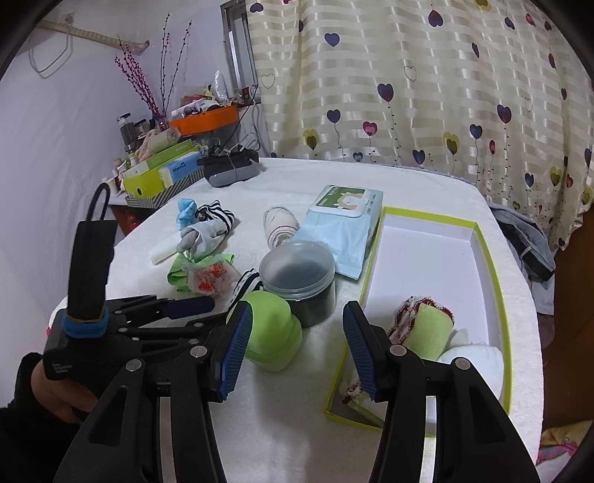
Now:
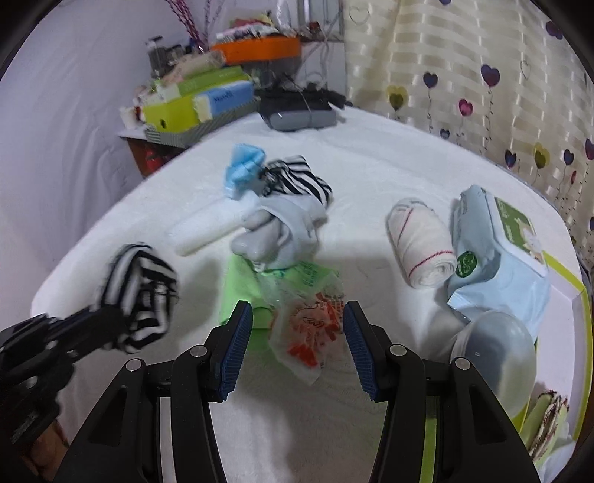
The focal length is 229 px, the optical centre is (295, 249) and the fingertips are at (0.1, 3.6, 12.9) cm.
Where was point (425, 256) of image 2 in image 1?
[271, 232]
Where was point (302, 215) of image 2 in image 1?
[208, 228]
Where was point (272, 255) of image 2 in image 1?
[193, 249]
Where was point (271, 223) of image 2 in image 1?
[191, 232]
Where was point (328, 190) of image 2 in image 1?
[231, 215]
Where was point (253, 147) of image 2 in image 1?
[188, 199]
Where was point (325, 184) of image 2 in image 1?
[229, 213]
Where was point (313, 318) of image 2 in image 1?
[206, 271]
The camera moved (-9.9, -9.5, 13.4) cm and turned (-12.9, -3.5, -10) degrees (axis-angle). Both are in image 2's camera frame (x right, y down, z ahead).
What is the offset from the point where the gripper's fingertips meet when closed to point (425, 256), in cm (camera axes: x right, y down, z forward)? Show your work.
In image 1: (271, 232)
Lens distortion: too large to triangulate
Estimated depth ≈ 14.8 cm
Right of the camera ≈ 9.5 cm
Down from the camera ≈ 0.5 cm
Offset = (right, down, depth) − fingertips = (9.5, 0.5, 14.8) − (0.1, 3.6, 12.9) = (9.4, -3.1, 1.9) cm
Between the fingers? no
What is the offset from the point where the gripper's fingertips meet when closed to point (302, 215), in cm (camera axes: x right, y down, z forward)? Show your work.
In image 1: (208, 228)
Lens distortion: too large to triangulate
Estimated depth ≈ 16.7 cm
Right of the camera = (x − centre x) × depth ÷ focal length = (302 − 295) × 16.7 ÷ 229 = 0.5 cm
Down from the camera = (y − centre y) × depth ÷ focal length = (215 − 249) × 16.7 ÷ 229 = -2.5 cm
Offset = (right, down, depth) − fingertips = (0.5, -2.5, 16.7) − (0.1, 3.6, 12.9) = (0.4, -6.1, 3.8) cm
Between the fingers? no
